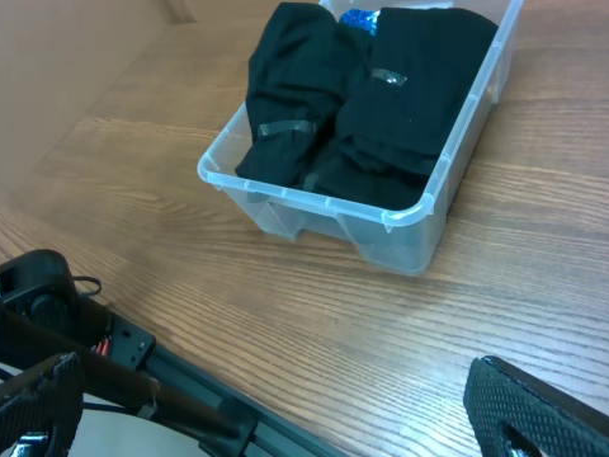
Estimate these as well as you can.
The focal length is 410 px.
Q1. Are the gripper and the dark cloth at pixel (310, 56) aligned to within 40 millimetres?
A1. No

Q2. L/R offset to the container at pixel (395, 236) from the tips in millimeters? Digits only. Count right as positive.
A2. 112

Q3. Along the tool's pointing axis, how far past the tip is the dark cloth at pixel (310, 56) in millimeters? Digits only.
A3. 445

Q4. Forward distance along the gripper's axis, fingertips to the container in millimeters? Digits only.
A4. 277

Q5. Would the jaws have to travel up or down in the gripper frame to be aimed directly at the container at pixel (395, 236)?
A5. down

